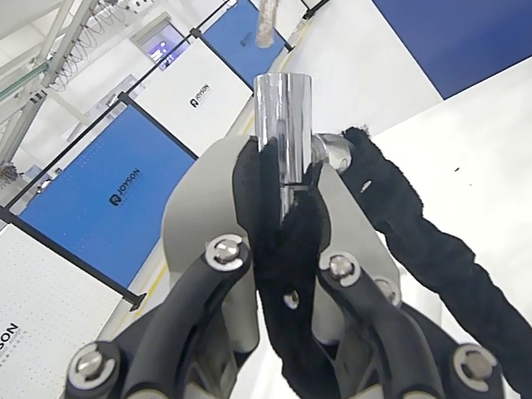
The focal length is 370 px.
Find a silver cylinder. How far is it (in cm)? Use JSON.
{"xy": [283, 100], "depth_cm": 12.3}
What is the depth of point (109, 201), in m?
3.00
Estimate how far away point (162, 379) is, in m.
0.06
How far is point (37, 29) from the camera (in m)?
5.58
